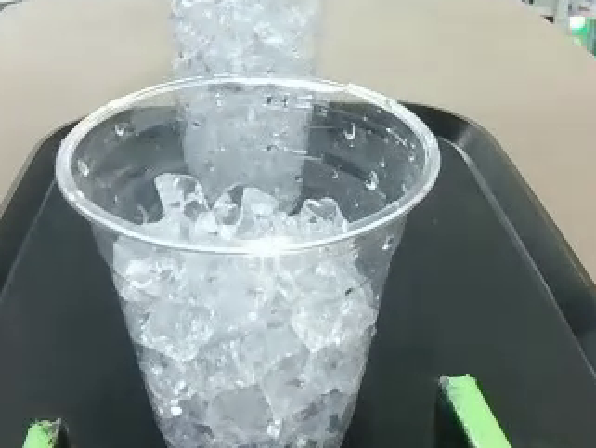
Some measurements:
I want the one farther from the camera, the surface at (426,395) or the surface at (312,365).
(a) the surface at (426,395)
(b) the surface at (312,365)
(a)
Between the surface at (312,365) and the surface at (505,203), how far is it?
(a) 10.2 cm
(b) 20.8 cm
(b)
Work out how far the surface at (23,400) is from the camera's viewpoint.
(a) 15.1 cm
(b) 10.0 cm
(c) 22.8 cm
(d) 6.6 cm
(c)
The surface at (112,205) is how far from the camera?
(a) 9.2 cm
(b) 16.9 cm
(b)
Depth reading at the surface at (169,184)?
(a) 18.9 cm
(b) 33.6 cm
(a)
Judging from the image, how far is the surface at (426,395) from the surface at (23,400)?
(a) 32.0 cm
(b) 3.1 cm
(c) 14.7 cm
(d) 6.8 cm
(c)
Roughly how far is the surface at (112,205) from the surface at (169,184) in the actual scene?
(a) 7.8 cm
(b) 4.3 cm
(c) 2.4 cm
(d) 14.2 cm
(c)
